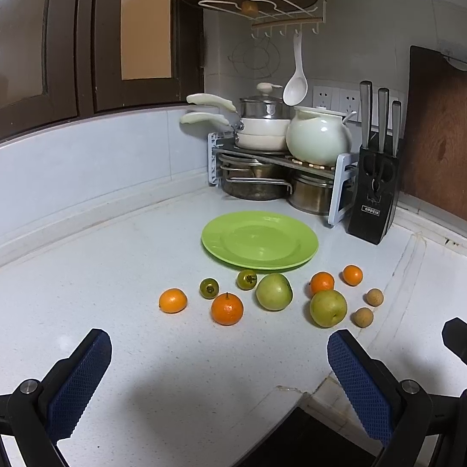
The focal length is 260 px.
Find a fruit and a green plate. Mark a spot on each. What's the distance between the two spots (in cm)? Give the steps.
Fruit: pixel (273, 291), depth ≈ 33.0 cm
Green plate: pixel (270, 241), depth ≈ 50.0 cm
Difference in the image plane ≈ 8.0 cm
Depth difference = 50.0 - 33.0 = 17.0 cm
Straight-line distance = √(difference in the image plane² + depth difference²) = √(8.0² + 17.0²) = 18.8 cm
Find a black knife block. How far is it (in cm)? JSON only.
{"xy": [377, 187], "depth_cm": 45.1}
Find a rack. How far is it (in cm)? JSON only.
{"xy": [344, 173], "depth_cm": 49.2}
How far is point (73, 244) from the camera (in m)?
0.506
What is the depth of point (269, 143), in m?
0.610
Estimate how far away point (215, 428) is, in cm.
21.5
